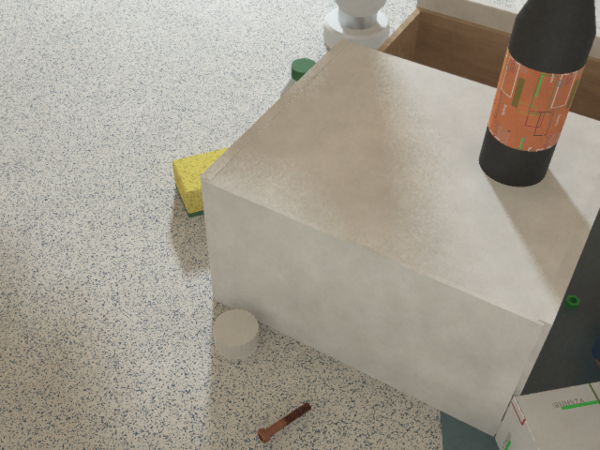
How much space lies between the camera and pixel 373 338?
0.627 meters

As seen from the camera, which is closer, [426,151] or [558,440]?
[558,440]

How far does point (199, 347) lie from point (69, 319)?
5.37 inches

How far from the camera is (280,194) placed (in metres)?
0.599

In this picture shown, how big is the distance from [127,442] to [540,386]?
382 mm

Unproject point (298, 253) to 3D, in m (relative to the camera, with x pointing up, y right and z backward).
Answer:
(-0.024, -0.001, -0.605)

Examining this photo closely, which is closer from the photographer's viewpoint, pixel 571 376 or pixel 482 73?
pixel 571 376

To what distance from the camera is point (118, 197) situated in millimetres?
833

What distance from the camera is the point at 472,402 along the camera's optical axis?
611 mm

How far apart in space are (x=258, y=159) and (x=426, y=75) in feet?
0.712

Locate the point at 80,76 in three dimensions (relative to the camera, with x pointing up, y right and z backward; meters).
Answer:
(0.212, -0.313, -1.005)

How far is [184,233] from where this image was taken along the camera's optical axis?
0.794 meters

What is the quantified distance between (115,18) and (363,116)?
23.94 inches

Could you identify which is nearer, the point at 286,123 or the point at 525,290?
the point at 525,290

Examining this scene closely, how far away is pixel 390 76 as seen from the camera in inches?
28.61

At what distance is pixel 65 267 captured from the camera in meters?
0.756

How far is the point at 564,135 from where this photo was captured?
66.4 centimetres
